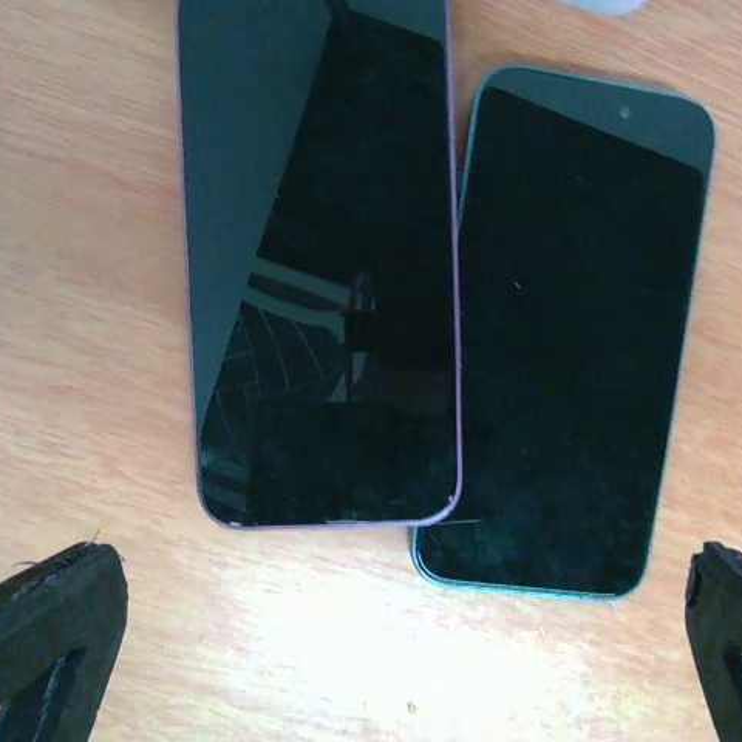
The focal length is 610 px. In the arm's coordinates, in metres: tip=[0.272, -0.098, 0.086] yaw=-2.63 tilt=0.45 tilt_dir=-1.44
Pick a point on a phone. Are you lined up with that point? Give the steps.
Phone: pixel (586, 181)
Where the gripper would land: (363, 483)
Gap right in the picture ≈ 0.062 m
Gap up in the picture ≈ 0.083 m
Picture right, in the arm's axes = (cos(yaw), sin(yaw)) = (cos(-2.63), sin(-2.63)) = (-0.872, -0.490)
Picture up, in the arm's axes = (-sin(yaw), cos(yaw)) = (0.490, -0.872)
Move = gap right × picture right + gap up × picture up = 0.062 × (-0.872, -0.490) + 0.083 × (0.490, -0.872) = (-0.013, -0.103) m
Target = tip + move = (0.272, -0.098) + (-0.013, -0.103) = (0.259, -0.201) m
Length of the move = √((-0.013)² + (-0.103)²) = 0.104 m
Lined up (within 0.02 m)? 0.104 ≥ 0.02, so no
